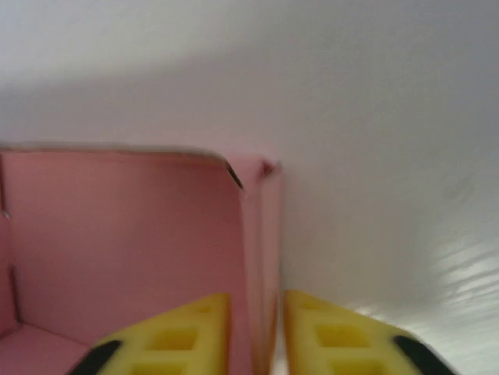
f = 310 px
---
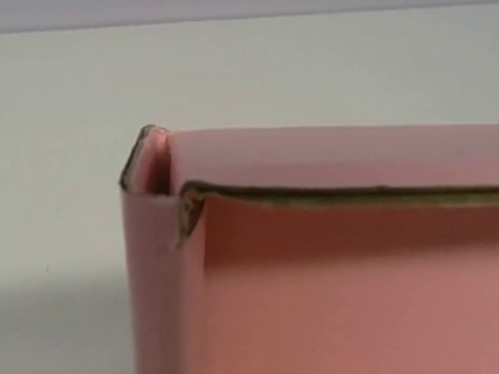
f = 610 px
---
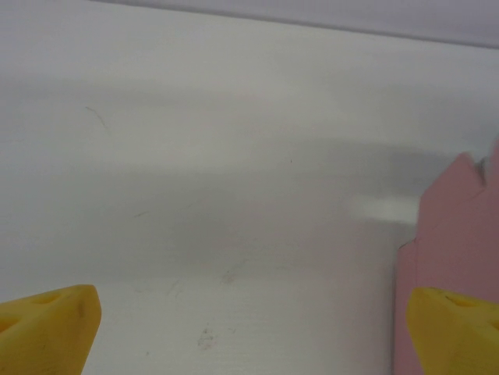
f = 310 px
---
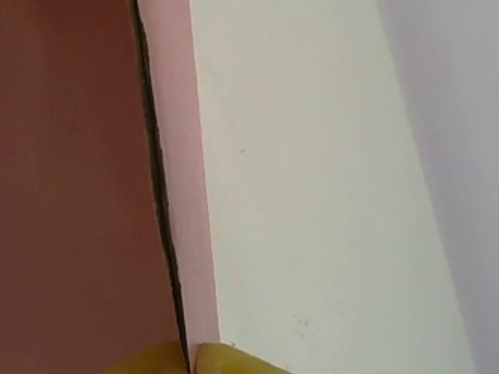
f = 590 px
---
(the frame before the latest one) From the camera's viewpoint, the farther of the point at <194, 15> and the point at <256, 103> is the point at <194, 15>.
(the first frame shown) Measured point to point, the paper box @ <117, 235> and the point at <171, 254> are 2.8 centimeters apart.
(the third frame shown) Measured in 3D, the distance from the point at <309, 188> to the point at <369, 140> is 11.1 centimeters.
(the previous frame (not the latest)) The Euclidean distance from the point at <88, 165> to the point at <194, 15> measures 27.9 centimeters.
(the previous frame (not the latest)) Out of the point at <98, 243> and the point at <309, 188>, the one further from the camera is the point at <309, 188>.
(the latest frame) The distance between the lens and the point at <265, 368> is 8.4 centimeters.
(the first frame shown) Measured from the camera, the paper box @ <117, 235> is 13.1 centimeters away.
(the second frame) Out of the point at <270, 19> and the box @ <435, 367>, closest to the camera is the box @ <435, 367>.
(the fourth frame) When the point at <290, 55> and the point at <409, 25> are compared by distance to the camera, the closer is the point at <290, 55>.
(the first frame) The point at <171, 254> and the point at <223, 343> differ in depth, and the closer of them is the point at <223, 343>.
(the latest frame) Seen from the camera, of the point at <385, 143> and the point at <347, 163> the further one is the point at <385, 143>.
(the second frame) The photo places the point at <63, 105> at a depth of 39.3 centimeters.
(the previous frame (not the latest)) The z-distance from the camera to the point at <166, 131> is 33.4 centimeters.
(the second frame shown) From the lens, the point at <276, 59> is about 47.0 centimeters away.
